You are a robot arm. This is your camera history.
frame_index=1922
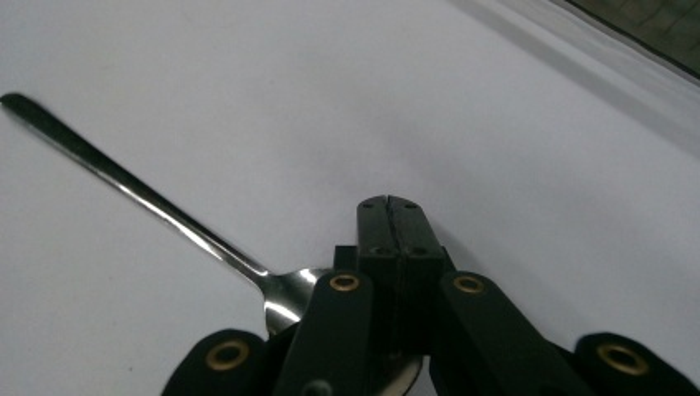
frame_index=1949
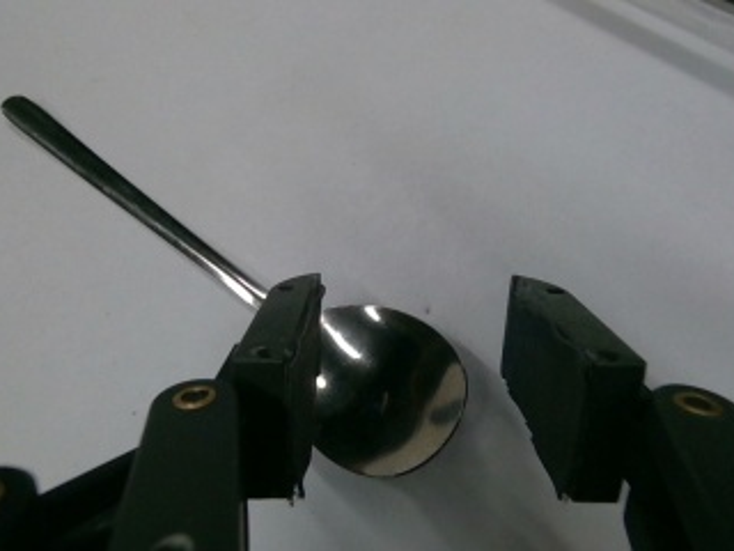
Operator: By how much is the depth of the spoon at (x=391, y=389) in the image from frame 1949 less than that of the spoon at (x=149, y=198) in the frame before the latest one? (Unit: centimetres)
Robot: 3.0cm.
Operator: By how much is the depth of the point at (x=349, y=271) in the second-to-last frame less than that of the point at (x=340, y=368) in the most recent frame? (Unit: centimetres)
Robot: 2.5cm.
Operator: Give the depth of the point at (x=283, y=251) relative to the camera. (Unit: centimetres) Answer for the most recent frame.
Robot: 13.8cm.
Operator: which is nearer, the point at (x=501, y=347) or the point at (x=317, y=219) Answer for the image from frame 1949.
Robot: The point at (x=501, y=347).
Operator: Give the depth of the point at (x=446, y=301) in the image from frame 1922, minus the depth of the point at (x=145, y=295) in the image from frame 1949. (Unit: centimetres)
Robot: -7.0cm.
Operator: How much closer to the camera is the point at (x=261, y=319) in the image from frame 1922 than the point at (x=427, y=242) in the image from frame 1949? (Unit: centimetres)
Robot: 3.5cm.
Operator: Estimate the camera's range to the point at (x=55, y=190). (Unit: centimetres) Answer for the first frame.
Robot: 12.9cm.
